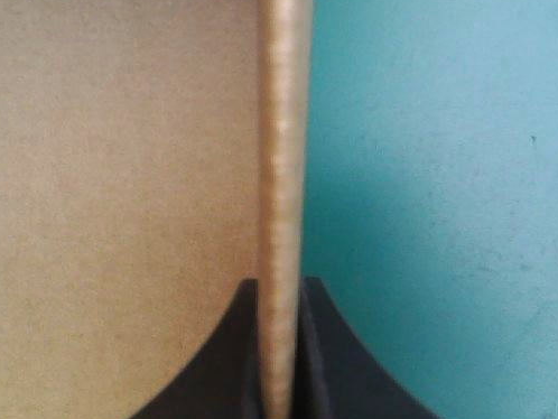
the teal-green cover located at (456, 155) distance from viewpoint (centimeters):
31.5
the spot at pixel (58, 108) distance from viewpoint (centimeters):
15.9
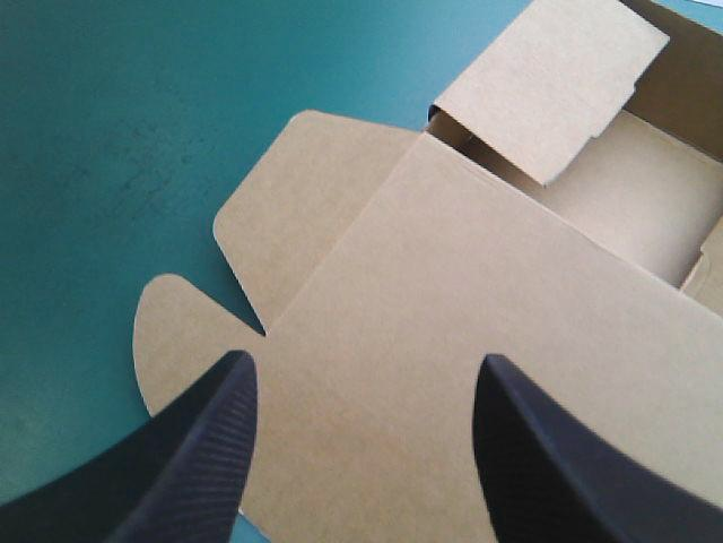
the spot at pixel (138, 101) distance from viewpoint (centimeters):
52.3
the spot at pixel (157, 376) distance from viewpoint (centimeters):
40.4
